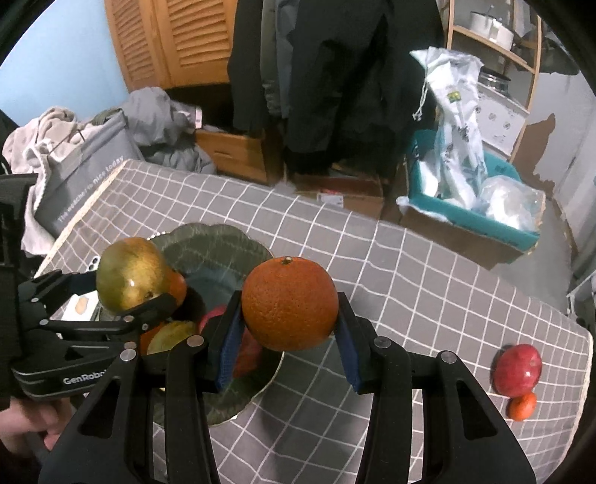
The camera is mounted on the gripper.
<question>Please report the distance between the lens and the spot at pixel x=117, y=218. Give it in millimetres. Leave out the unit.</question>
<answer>346</answer>
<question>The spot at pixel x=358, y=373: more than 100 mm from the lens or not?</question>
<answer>Nope</answer>
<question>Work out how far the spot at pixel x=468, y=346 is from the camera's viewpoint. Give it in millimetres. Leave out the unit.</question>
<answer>210</answer>
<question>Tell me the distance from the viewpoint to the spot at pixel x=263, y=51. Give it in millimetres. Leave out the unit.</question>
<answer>375</answer>
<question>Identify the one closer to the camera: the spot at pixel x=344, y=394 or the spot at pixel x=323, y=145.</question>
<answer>spot at pixel x=344, y=394</answer>
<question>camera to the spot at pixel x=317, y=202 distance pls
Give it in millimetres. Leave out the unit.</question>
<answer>328</answer>
